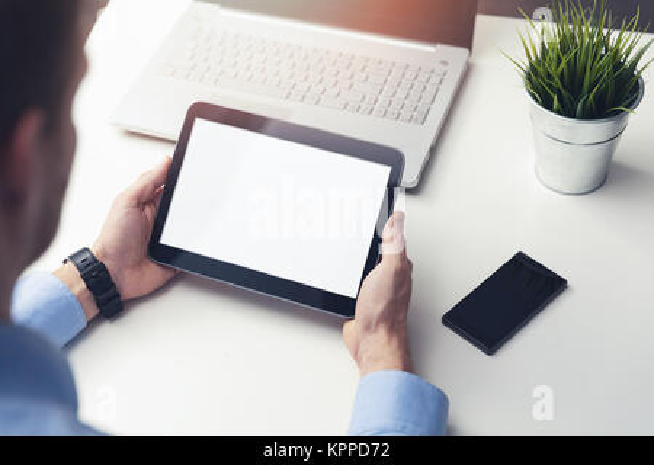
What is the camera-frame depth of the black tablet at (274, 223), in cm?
82.4
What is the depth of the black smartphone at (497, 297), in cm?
81.6
